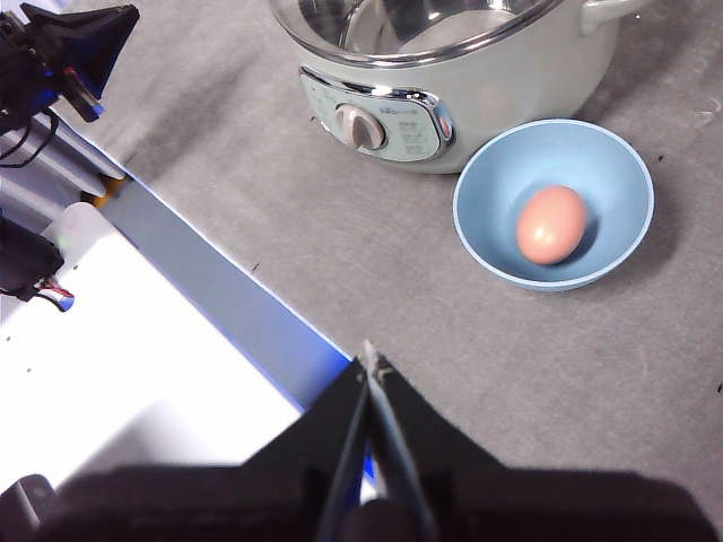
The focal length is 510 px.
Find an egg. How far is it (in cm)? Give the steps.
Pixel: (552, 224)
Edges: (531, 261), (571, 190)
Size in pixels = sqrt((571 - 531)^2 + (261 - 190)^2) = 81 px
True size ≈ 5.4 cm
Distance = focal length * true size / size in pixels = 510 * 5.4 / 81 = 34.0 cm
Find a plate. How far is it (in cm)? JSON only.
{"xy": [486, 232], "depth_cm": 37.1}
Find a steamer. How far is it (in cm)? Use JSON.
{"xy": [497, 85], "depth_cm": 31.5}
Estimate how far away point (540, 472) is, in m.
0.058
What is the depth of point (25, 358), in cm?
48.7
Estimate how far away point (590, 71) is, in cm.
34.9
